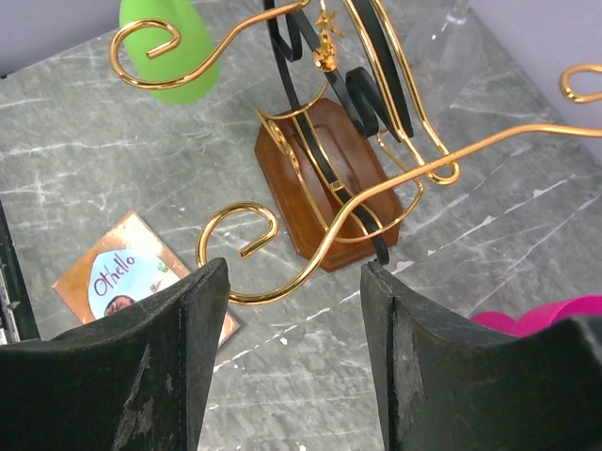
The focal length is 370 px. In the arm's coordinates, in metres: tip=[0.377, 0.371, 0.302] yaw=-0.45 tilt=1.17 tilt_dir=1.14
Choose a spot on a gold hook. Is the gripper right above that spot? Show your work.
Gold hook: at (133, 27)
Spot straight below the gripper: (316, 309)
Gap right in the picture ≈ -0.092 m
Gap up in the picture ≈ 0.130 m
Picture right, in the arm's axes = (cos(yaw), sin(yaw)) = (cos(-0.45), sin(-0.45)) = (0.900, -0.435)
Picture up, in the arm's axes = (-sin(yaw), cos(yaw)) = (0.435, 0.900)
Move = gap right × picture right + gap up × picture up = -0.092 × (0.900, -0.435) + 0.130 × (0.435, 0.900) = (-0.026, 0.157) m
New position = tip + move = (0.377, 0.371) + (-0.026, 0.157) = (0.351, 0.528) m
Length of the move = √((-0.026)² + 0.157²) = 0.159 m
Lined up (within 0.02 m)? 0.159 ≥ 0.02, so no
